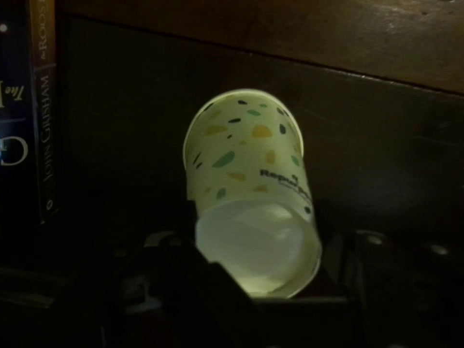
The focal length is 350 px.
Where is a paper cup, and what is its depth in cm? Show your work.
Location: (247, 187)
Endpoints: (195, 205), (307, 185)
Size in the image = √((307 − 195)² + (205 − 185)²) = 114 px
Physical size ≈ 5.4 cm
Depth = focal length × physical size ÷ size in the image = 350 × 5.4 ÷ 114 = 16.6 cm
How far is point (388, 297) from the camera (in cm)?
8.9
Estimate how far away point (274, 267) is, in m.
0.161
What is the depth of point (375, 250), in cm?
11.9
